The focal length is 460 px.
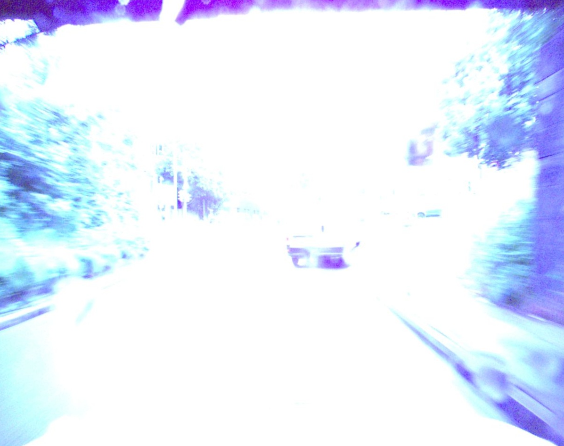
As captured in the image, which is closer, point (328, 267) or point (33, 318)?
point (33, 318)

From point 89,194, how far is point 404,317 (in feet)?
40.5

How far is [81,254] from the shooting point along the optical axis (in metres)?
11.1

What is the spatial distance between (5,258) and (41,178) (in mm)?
3652

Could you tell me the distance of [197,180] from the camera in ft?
220

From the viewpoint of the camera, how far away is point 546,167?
6722 mm

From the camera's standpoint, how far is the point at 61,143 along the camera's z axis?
14082 millimetres

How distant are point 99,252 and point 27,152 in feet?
9.72

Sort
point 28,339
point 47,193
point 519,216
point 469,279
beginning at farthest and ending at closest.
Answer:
1. point 47,193
2. point 469,279
3. point 519,216
4. point 28,339

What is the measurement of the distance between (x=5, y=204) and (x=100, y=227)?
12.8 ft

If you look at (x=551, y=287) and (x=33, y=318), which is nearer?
(x=551, y=287)

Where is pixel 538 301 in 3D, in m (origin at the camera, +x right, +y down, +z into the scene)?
(3.66, 1.11, 6.60)

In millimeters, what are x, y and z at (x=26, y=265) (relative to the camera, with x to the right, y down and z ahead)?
(-4664, 761, 8250)

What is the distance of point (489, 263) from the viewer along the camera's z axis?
8.38 m

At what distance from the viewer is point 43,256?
9.23 metres

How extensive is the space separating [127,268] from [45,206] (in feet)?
9.81

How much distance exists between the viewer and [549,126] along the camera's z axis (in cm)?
671

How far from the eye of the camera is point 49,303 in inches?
320

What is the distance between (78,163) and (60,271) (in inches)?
220

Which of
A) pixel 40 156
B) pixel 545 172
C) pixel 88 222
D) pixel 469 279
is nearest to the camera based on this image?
pixel 545 172

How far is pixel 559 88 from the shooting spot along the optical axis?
6458mm

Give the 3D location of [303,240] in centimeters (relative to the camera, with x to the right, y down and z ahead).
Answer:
(61, 51, 1385)

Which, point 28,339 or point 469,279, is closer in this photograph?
point 28,339
